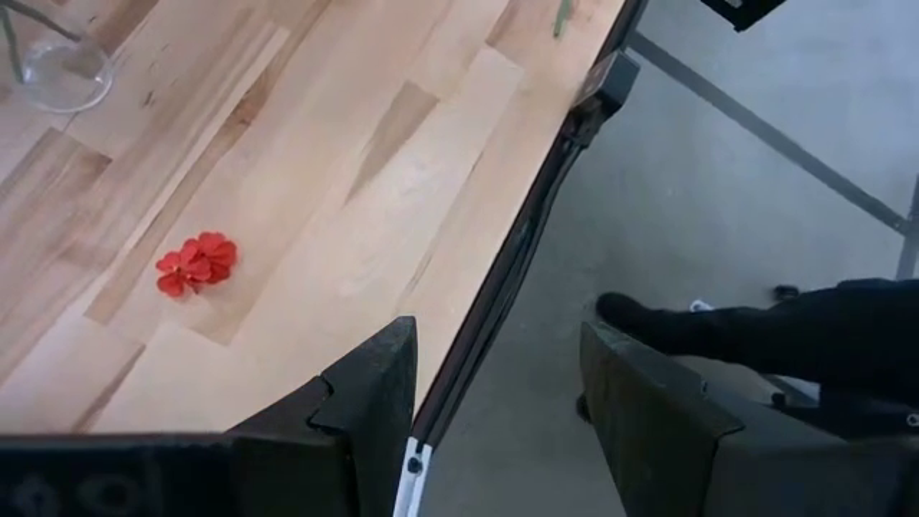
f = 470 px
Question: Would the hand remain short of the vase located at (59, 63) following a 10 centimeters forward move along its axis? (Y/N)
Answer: Y

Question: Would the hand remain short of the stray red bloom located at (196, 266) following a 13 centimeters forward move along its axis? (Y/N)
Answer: Y

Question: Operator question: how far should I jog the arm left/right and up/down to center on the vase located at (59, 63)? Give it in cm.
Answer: Pointing the fingers straight at the vase located at (59, 63) calls for a shift of 28.9 centimeters to the left and 7.6 centimeters up.

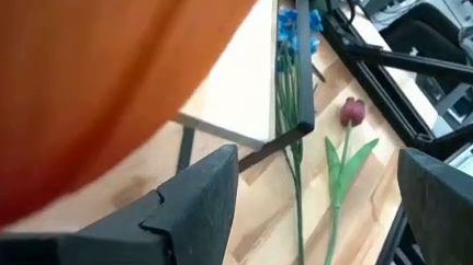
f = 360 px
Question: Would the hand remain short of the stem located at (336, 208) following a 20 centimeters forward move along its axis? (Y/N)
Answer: Y

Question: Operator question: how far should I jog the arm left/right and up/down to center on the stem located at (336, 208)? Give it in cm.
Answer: Pointing the fingers straight at the stem located at (336, 208) calls for a shift of 4.5 centimeters to the right and 21.4 centimeters down.

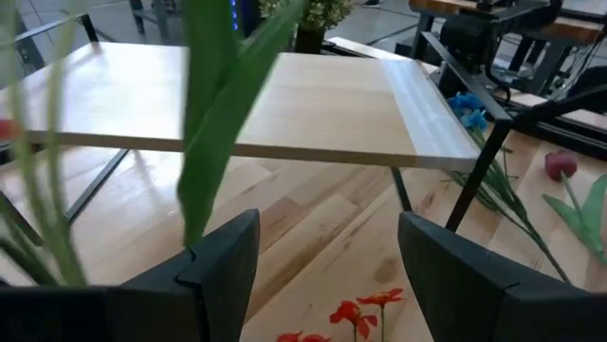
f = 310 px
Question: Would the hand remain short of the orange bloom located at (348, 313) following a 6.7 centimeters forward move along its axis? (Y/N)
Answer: Y

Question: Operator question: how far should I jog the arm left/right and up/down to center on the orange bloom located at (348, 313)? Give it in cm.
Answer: Pointing the fingers straight at the orange bloom located at (348, 313) calls for a shift of 2.8 centimeters to the right and 15.4 centimeters down.

